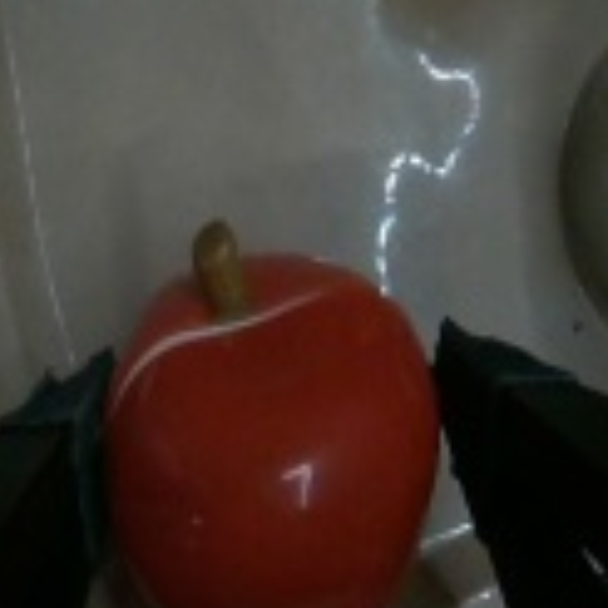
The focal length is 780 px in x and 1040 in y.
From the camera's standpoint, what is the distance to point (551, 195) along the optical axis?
0.185 m

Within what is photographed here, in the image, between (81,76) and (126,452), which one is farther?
(81,76)

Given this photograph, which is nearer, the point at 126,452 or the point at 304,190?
the point at 126,452

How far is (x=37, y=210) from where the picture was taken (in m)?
0.162

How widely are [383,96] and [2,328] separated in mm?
92

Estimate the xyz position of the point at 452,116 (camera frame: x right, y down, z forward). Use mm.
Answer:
(34, -33, 182)

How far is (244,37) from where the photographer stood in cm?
17.4

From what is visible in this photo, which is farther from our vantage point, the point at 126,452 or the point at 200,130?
the point at 200,130

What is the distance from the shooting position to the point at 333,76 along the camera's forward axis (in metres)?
0.177

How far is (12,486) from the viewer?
9.5 cm

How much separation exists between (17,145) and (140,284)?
0.035 metres

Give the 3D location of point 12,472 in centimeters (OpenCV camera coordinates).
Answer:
(-3.8, 1.6, 9.8)

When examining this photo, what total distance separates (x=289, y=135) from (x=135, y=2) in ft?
0.133

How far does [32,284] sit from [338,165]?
0.229ft

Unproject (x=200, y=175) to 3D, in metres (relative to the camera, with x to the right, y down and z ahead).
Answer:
(-0.023, -0.021, 0.170)

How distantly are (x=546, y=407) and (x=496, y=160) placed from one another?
0.080 meters

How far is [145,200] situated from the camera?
16.7 cm

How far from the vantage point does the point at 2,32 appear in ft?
0.534

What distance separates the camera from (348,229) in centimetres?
17.5

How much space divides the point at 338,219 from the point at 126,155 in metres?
0.048

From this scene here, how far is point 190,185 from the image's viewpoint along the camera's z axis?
0.555ft
